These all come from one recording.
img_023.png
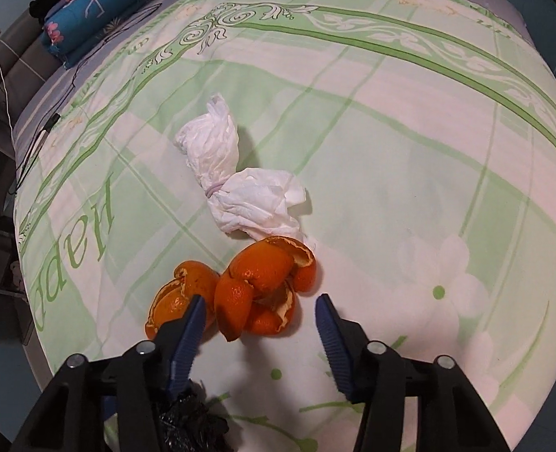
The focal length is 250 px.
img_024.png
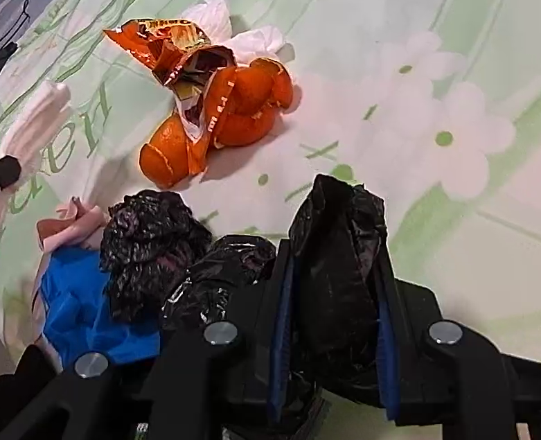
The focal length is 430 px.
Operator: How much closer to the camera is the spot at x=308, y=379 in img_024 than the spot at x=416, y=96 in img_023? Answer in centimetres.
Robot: 6.8 cm.
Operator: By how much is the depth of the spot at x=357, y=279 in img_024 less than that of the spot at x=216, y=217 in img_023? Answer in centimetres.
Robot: 6.6 cm.
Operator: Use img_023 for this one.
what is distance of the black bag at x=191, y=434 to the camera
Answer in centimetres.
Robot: Around 9.6 cm.
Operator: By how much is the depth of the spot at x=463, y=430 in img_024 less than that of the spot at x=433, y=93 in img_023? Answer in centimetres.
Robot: 11.6 cm.
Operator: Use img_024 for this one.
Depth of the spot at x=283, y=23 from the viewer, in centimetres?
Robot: Around 33.8 cm.
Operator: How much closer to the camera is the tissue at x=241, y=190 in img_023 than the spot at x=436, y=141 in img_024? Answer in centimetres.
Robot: 4.3 cm.
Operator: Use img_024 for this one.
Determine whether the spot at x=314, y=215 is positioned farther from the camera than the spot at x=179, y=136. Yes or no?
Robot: No.
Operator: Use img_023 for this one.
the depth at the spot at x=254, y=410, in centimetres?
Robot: Around 12.9 cm.
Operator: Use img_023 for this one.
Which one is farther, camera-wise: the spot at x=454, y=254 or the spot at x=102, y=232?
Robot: The spot at x=102, y=232.
